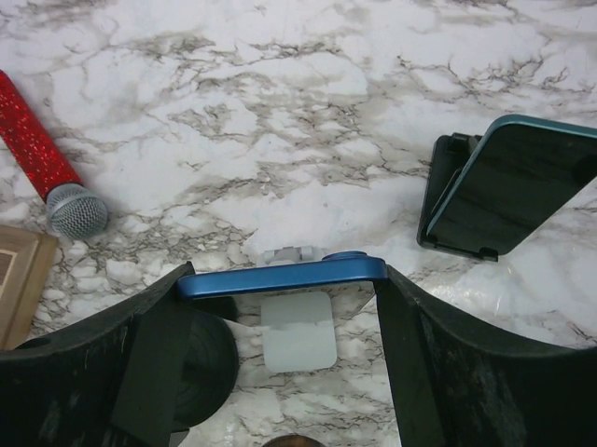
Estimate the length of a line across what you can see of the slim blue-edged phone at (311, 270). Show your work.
Actual span ≈ 7.0 cm
Edge pixels: (179, 285), (385, 263)
Span in the image = sqrt((385 - 179)^2 + (285 - 263)^2) = 207 px
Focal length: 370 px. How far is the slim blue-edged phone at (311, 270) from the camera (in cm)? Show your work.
Depth = focal length * actual span / span in the image = 370 * 7.0 / 207 = 12.5 cm
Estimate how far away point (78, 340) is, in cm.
7.8
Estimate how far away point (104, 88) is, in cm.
41.5
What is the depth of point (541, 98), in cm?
37.0
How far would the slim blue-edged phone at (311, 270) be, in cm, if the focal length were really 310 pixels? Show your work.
Depth = focal length * actual span / span in the image = 310 * 7.0 / 207 = 10.5 cm
